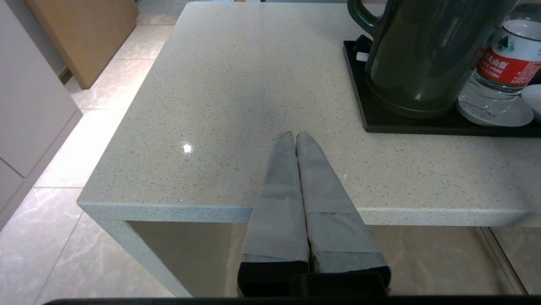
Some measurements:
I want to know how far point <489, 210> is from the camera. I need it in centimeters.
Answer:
31.2 centimeters
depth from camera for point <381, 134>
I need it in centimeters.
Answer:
38.9 centimeters
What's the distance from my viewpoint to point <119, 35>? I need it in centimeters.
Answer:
213.9 centimeters
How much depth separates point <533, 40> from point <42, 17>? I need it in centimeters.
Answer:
112.6 centimeters
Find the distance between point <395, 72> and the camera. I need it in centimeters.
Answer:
37.6 centimeters
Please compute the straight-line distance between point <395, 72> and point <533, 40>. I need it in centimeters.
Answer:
14.8 centimeters
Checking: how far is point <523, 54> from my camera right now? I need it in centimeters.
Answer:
32.8 centimeters
